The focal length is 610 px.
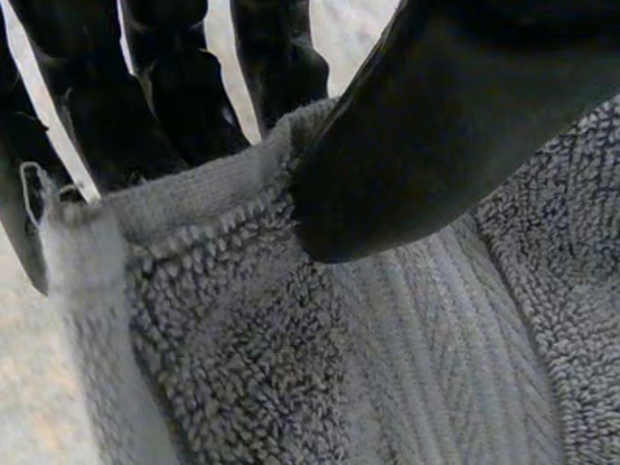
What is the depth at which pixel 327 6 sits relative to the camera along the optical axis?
2.468 feet

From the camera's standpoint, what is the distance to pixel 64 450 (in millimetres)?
575

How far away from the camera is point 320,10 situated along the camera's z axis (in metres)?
0.748

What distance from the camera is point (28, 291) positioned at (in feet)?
1.912

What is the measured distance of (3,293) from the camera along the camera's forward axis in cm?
57.4
